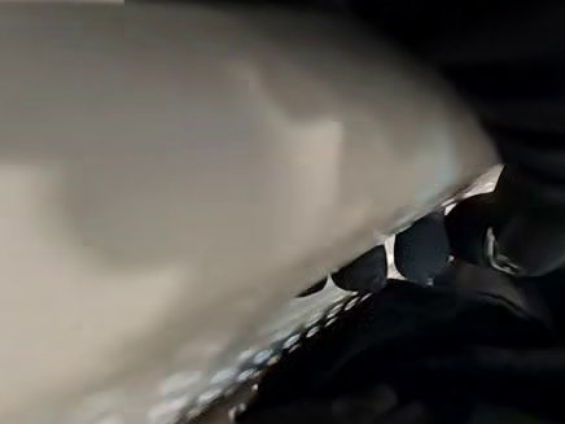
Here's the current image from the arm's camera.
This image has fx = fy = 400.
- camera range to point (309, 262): 7.0 cm
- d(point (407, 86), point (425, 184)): 2.1 cm
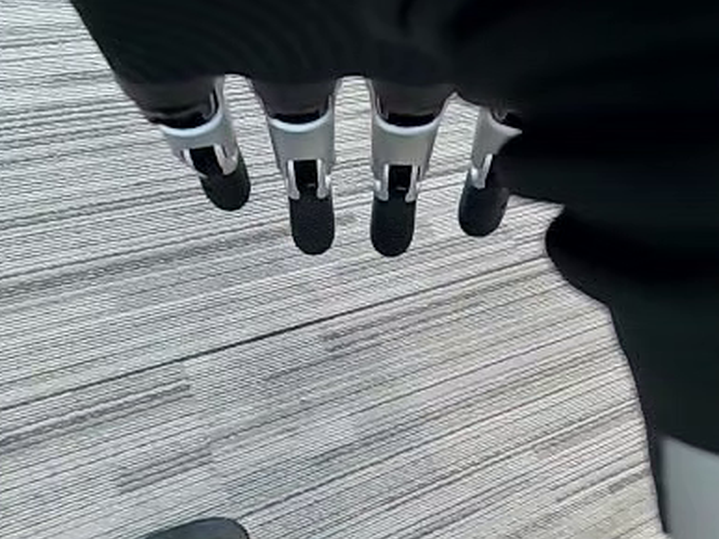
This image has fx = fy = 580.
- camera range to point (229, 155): 16.4 cm
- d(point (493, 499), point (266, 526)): 25.0 cm
